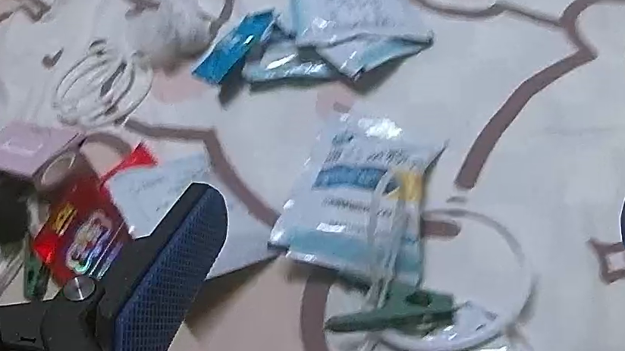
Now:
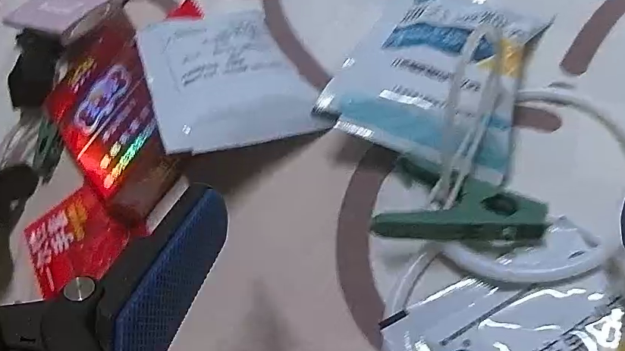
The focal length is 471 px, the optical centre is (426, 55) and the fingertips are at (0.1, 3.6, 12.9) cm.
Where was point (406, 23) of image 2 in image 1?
[328, 165]
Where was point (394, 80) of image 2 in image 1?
[326, 215]
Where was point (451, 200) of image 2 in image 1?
[381, 300]
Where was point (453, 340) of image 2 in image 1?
out of view
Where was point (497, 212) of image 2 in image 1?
[417, 305]
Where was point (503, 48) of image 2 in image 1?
[406, 179]
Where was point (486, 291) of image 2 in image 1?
out of view
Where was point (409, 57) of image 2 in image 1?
[335, 196]
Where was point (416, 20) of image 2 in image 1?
[336, 162]
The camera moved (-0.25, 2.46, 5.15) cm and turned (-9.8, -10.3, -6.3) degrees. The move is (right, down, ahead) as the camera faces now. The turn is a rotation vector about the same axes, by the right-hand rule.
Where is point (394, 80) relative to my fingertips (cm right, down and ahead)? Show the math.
Match in image 1: (326, 215)
Lens distortion: too large to triangulate
Estimated depth: about 16.4 cm
Right of the camera = (x - centre x) * depth / focal length = (394 - 426) * 16.4 / 471 = -1.1 cm
Down from the camera = (y - centre y) * depth / focal length = (80 - 55) * 16.4 / 471 = 0.9 cm
From the fingertips = (right, down, depth) - fingertips = (-1.1, 0.9, 16.4) - (0.1, 3.6, 12.9) = (-1.2, -2.7, 3.5) cm
Is that point where the fingertips would close? no
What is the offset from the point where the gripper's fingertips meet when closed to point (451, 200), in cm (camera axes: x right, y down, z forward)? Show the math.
Match in image 1: (381, 300)
Lens distortion: too large to triangulate
Estimated depth: about 13.6 cm
Right of the camera = (x - centre x) * depth / focal length = (451 - 426) * 13.6 / 471 = 0.7 cm
Down from the camera = (y - centre y) * depth / focal length = (200 - 55) * 13.6 / 471 = 4.2 cm
From the fingertips = (right, down, depth) - fingertips = (0.7, 4.2, 13.6) - (0.1, 3.6, 12.9) = (0.6, 0.6, 0.7) cm
Is that point where the fingertips would close? yes
